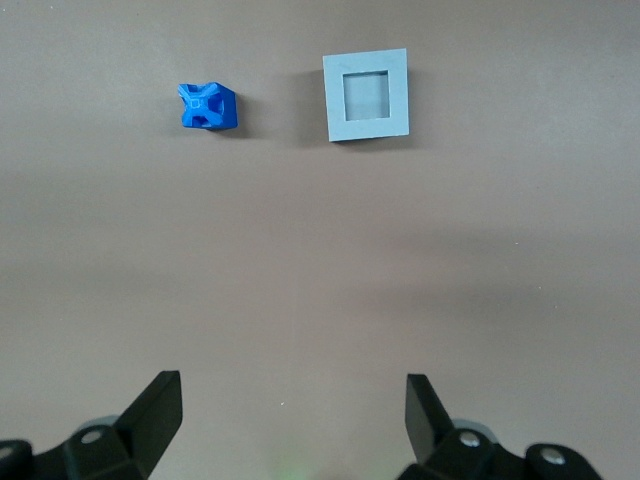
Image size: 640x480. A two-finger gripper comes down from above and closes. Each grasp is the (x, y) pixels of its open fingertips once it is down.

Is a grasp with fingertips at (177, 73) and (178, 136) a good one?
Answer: No

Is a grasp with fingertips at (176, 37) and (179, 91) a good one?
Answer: No

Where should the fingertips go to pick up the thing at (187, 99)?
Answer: [[196, 77], [211, 135]]

